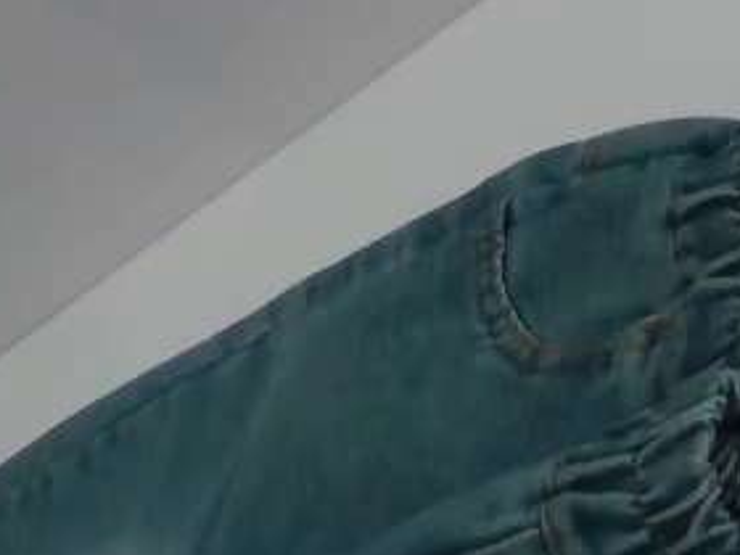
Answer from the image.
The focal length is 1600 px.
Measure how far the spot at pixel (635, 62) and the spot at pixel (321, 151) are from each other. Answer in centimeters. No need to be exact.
17 centimeters
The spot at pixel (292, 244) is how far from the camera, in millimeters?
600 millimeters
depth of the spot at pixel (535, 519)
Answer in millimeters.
340 millimeters
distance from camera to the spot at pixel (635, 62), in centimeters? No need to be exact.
48 centimeters
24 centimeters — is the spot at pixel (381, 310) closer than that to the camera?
No
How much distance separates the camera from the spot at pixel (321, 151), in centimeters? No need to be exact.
63 centimeters
